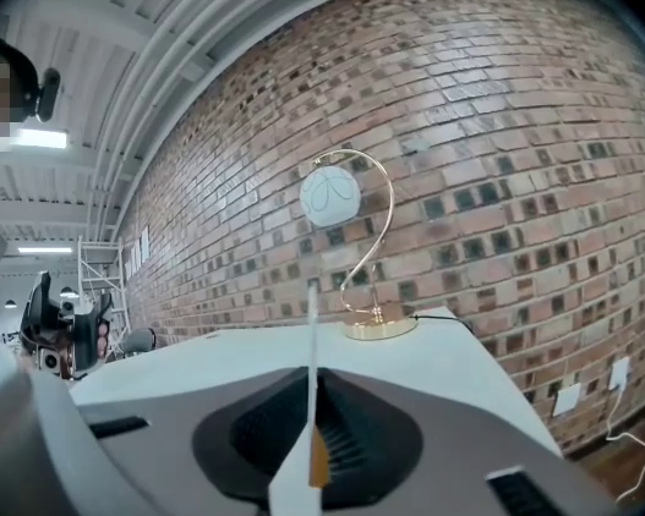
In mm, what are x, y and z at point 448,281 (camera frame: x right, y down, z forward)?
(302, 53, 396)

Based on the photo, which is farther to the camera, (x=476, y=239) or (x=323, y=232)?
(x=323, y=232)

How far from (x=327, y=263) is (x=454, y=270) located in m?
0.33

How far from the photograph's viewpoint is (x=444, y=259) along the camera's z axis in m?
0.40

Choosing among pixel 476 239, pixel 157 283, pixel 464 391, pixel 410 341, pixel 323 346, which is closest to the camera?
pixel 464 391

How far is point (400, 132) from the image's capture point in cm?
44.7

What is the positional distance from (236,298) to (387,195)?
648 mm

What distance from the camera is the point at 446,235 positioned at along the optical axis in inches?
15.87

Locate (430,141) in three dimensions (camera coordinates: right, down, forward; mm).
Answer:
(286, -312, 416)

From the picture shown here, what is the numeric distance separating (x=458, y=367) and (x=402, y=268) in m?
0.30

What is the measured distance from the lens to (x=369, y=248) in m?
0.48

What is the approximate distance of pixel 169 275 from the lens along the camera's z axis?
97.9 cm

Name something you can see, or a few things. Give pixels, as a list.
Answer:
- card stand (311,363)

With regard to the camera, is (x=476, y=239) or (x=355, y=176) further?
(x=355, y=176)

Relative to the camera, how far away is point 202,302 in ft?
2.62

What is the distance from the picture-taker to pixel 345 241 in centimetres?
50.6

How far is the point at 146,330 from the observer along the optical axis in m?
0.99

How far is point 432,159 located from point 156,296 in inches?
71.12
